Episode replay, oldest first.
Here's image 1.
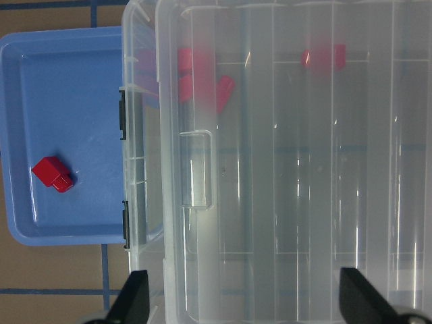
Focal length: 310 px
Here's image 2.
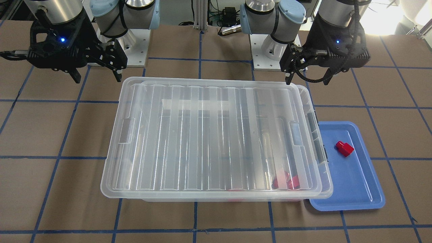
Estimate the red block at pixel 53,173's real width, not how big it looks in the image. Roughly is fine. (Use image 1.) Approx. 0.06 metres
